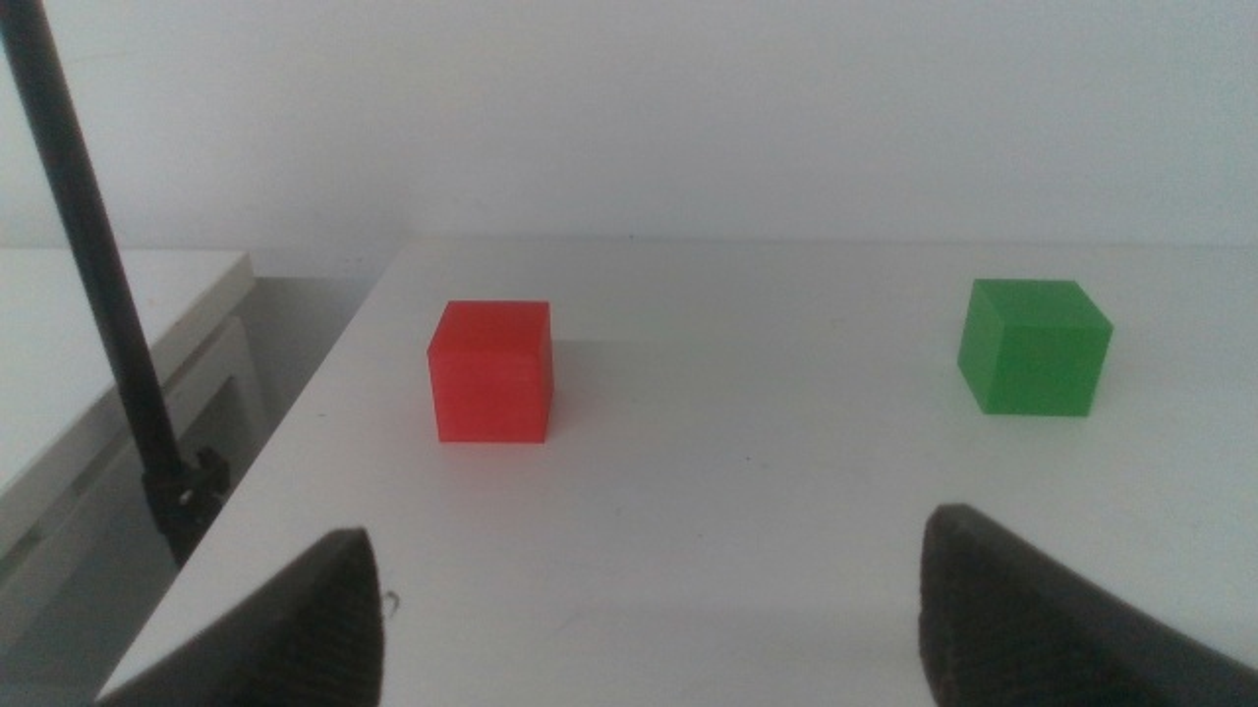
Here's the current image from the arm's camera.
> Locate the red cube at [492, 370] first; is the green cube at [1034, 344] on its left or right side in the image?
right
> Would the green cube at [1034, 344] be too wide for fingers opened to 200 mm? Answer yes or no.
no
